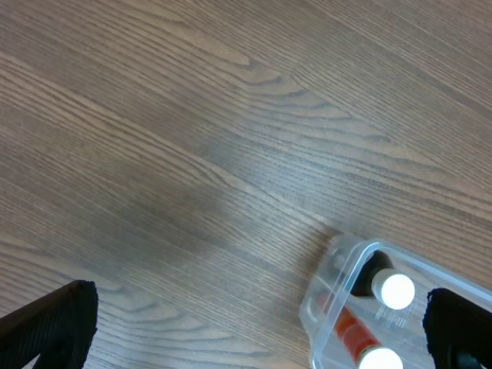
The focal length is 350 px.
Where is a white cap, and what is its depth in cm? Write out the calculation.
Pixel: (391, 283)
Endpoints: (384, 302), (403, 273)
Apparent size = sqrt((403 - 384)**2 + (302 - 273)**2) = 35 px
Real size ~ 2.9 cm
Depth = focal length * real size / apparent size = 350 * 2.9 / 35 = 29.0 cm
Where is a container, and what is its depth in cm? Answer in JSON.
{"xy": [393, 326], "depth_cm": 40.9}
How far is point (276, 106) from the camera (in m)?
0.384
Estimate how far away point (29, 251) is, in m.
0.353
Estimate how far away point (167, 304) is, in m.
0.373
